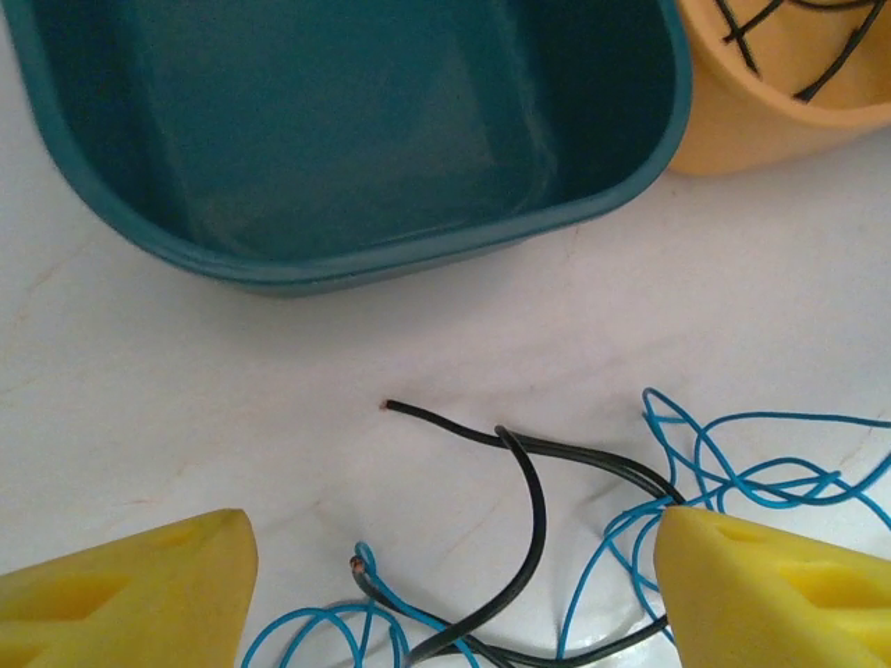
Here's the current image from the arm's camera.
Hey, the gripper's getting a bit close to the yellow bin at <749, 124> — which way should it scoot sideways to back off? Left
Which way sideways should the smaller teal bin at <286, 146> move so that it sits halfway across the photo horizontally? Right
